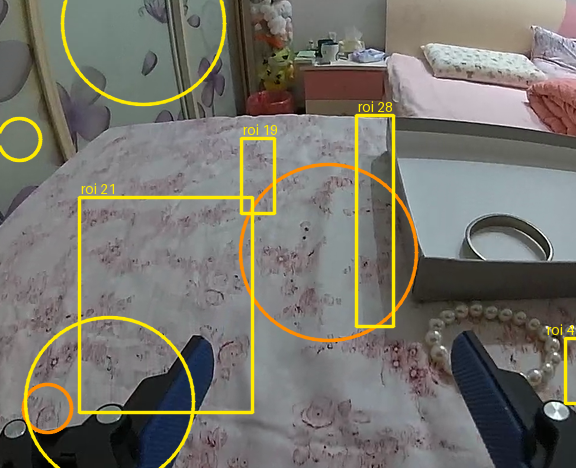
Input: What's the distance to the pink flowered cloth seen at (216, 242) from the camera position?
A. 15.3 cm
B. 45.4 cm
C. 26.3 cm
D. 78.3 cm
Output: C
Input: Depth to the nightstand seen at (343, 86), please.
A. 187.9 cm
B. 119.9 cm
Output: A
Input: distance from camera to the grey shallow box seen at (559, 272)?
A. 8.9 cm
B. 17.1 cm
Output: B
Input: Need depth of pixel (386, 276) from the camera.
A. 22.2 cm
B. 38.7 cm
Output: A
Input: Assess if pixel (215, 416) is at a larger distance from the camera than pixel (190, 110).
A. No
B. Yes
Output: A
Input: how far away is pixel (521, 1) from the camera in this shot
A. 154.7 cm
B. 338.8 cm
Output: A
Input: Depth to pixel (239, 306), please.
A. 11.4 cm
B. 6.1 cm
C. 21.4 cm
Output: C
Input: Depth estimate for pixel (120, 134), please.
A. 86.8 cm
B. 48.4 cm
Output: B
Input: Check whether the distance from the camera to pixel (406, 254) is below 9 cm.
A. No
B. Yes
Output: A
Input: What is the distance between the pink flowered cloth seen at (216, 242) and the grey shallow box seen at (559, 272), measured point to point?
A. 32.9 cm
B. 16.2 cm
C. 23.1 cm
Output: C
